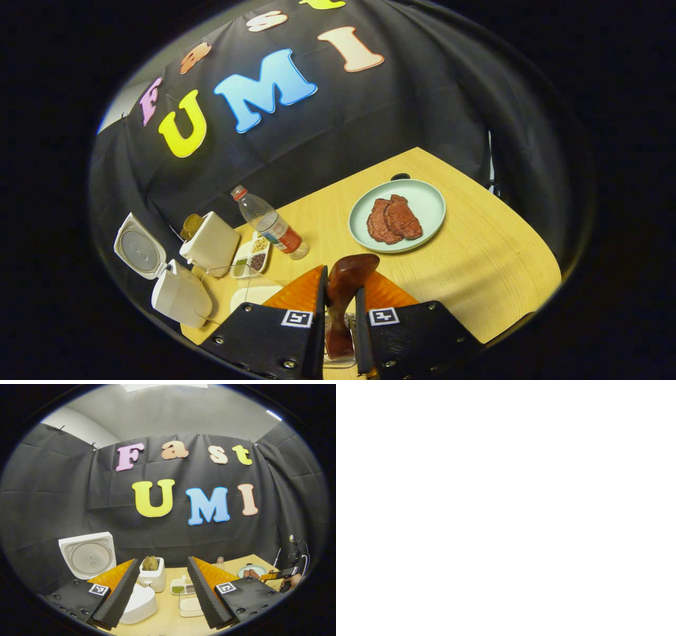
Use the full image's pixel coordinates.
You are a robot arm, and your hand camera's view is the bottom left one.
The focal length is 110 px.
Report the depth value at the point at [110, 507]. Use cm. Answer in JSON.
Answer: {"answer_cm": 89.3}
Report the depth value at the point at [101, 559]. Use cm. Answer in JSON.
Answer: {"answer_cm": 41.4}
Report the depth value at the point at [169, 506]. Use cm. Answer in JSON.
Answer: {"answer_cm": 88.5}
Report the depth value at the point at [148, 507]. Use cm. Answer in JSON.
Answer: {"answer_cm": 88.9}
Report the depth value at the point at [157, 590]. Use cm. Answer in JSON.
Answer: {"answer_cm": 47.6}
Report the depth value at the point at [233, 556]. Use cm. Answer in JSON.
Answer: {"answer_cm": 81.5}
